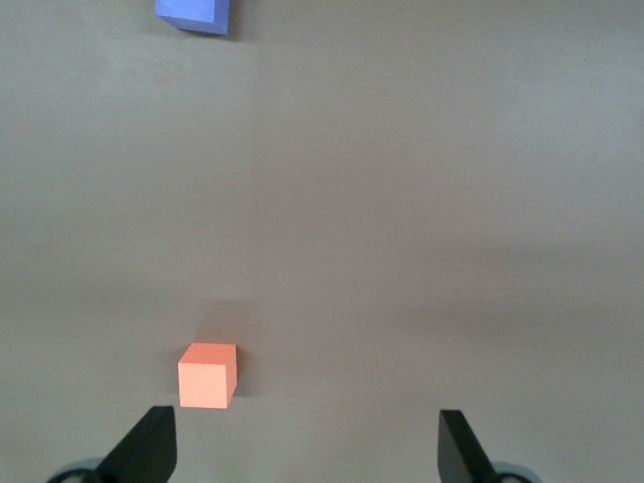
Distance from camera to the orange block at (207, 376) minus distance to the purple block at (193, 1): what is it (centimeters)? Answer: ~10 cm
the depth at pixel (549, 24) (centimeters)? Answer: ~51 cm
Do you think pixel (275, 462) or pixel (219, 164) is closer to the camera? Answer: Pixel (219, 164)
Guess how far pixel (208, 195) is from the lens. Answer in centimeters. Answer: ~57 cm
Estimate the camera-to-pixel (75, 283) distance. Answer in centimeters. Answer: ~60 cm
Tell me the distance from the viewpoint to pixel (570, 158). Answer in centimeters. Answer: ~54 cm
